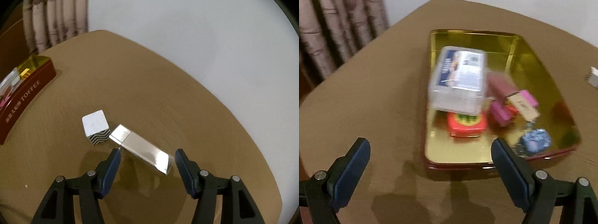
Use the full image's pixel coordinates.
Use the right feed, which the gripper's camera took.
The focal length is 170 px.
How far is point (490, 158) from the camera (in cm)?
18.1
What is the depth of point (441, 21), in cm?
41.9
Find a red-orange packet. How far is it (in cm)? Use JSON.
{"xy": [466, 127], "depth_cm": 18.9}
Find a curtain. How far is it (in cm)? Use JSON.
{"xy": [321, 2], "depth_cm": 47.7}
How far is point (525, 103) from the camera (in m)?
0.181
